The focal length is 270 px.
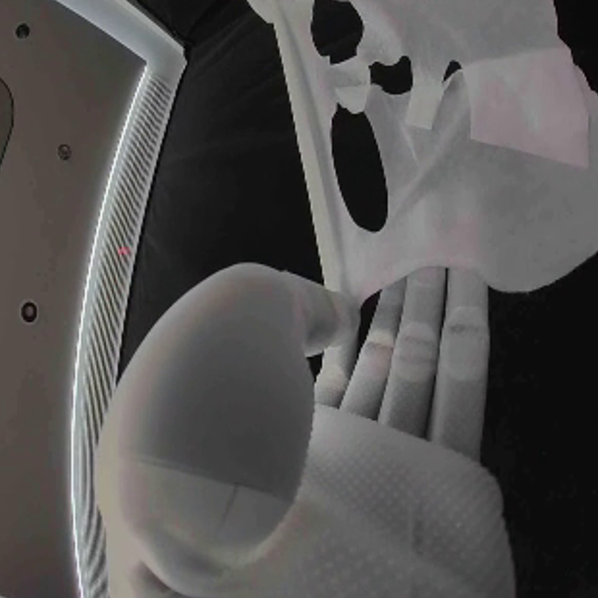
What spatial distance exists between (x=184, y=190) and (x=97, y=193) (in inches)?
18.58

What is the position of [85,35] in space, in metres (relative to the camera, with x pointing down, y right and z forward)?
(-1.022, -1.011, 0.743)

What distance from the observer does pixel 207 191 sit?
2.835 feet

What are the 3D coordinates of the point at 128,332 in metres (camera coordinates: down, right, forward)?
(0.138, -0.815, 1.088)

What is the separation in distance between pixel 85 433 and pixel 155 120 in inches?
52.08

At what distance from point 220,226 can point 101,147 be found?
80.5 cm

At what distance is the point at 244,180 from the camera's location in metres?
0.756

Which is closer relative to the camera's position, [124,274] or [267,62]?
[267,62]

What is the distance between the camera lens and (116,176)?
3.336ft

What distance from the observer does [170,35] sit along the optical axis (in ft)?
3.645

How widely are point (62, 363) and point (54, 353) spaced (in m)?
0.051

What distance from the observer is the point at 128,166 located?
3.475 ft

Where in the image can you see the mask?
(463,147)

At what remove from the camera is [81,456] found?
882 millimetres

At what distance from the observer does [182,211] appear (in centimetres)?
94.6

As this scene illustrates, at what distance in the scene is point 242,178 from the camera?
76.3cm

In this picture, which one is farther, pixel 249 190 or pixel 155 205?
pixel 155 205
